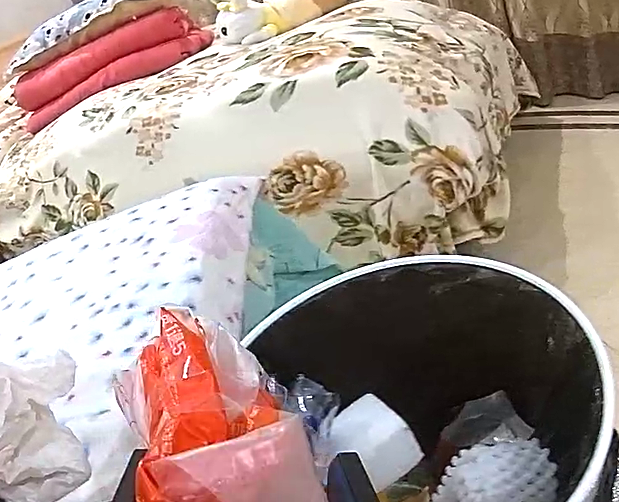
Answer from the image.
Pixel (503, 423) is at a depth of 29.1 cm.
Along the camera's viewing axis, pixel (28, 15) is 194.4 cm out.
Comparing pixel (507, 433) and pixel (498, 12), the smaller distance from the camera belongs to pixel (507, 433).
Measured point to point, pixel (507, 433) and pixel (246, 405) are 23.4 cm apart.
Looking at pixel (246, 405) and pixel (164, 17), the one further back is pixel (164, 17).
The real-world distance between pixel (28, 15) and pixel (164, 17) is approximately 114.0 cm.
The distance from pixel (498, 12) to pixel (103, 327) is 180.7 cm.
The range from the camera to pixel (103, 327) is 31.2 cm.
